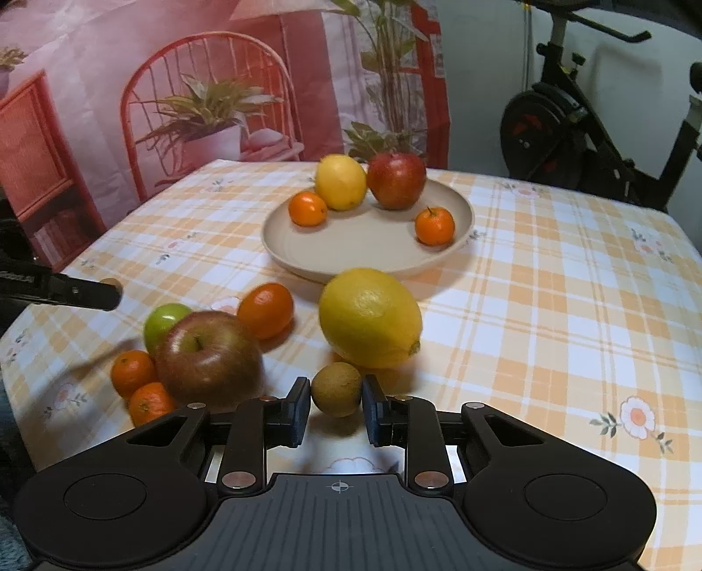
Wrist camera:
camera-to-beige plate at pixel (x=351, y=245) distance	291 mm
range to the lemon at pixel (x=371, y=316)	160 mm
the table at pixel (x=548, y=263) camera distance	238 mm
viewer distance to the point at (x=170, y=99)	538 mm
Euclidean distance the table at pixel (x=548, y=263) to the beige plate at pixel (x=351, y=245)	179 mm
